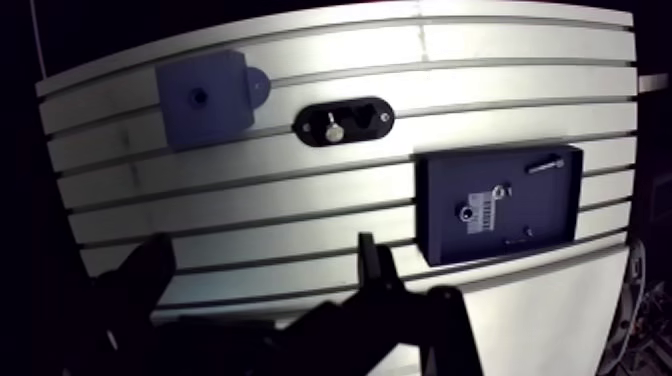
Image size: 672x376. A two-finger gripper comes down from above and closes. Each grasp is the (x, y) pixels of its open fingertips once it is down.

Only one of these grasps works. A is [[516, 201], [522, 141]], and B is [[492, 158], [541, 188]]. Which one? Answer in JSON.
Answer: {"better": "A", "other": "too_narrow"}

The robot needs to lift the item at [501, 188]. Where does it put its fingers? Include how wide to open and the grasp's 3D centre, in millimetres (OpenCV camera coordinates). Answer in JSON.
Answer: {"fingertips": [[513, 141], [514, 205]], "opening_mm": 80, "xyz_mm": [218, -29, 421]}

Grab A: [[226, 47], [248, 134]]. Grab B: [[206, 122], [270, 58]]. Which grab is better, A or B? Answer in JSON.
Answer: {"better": "A", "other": "finger_hits_object"}

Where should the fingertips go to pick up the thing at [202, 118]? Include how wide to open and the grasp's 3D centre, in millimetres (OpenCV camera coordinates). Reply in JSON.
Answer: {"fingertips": [[210, 49], [224, 139]], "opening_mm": 90, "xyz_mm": [-110, -100, 348]}

